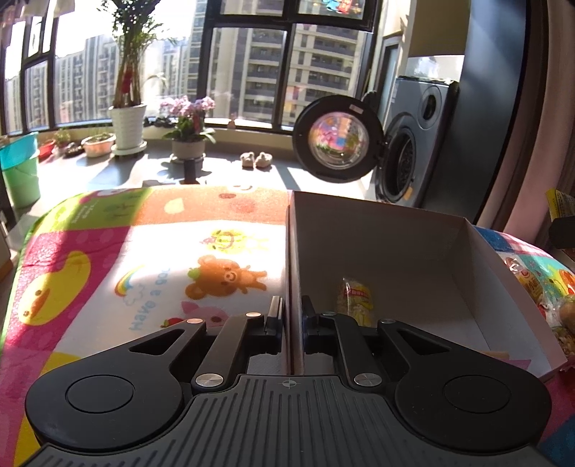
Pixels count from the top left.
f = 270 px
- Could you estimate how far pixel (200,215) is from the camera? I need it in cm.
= 30.7
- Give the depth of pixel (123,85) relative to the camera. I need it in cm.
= 155.4
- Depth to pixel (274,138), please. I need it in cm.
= 214.0
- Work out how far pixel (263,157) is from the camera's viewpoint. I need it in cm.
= 192.9
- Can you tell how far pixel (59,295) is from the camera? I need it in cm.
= 21.5
